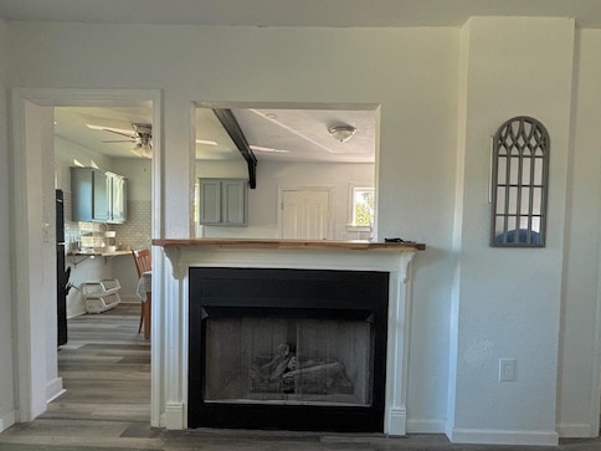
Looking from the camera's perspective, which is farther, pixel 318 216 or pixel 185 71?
pixel 318 216

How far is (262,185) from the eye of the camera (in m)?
7.02

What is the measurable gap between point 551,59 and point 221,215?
210 inches

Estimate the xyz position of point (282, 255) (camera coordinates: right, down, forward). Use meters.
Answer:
(-0.11, 0.19, 2.43)

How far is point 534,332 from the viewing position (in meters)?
2.35

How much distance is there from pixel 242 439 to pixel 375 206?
5.48 ft

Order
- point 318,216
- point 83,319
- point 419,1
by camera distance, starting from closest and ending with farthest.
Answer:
point 419,1 → point 83,319 → point 318,216

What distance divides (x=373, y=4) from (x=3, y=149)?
2387mm

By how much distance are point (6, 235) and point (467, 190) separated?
2.89 m

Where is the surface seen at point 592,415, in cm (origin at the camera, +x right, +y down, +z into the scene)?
(187, 121, 242)

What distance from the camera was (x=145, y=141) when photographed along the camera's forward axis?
171 inches

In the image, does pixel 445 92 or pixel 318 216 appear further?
pixel 318 216

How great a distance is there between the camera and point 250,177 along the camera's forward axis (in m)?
6.85

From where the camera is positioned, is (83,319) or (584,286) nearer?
(584,286)

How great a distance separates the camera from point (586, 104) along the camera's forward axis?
8.06 feet

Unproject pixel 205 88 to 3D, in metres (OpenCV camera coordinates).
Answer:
(-0.60, -0.85, 2.50)

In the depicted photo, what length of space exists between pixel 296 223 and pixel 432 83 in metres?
4.64

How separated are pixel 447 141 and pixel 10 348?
310 cm

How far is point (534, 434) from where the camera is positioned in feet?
7.60

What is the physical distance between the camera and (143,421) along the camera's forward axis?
2.52m

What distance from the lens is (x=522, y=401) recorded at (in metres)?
2.34

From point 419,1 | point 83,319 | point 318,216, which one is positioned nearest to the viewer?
point 419,1

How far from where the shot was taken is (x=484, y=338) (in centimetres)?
235
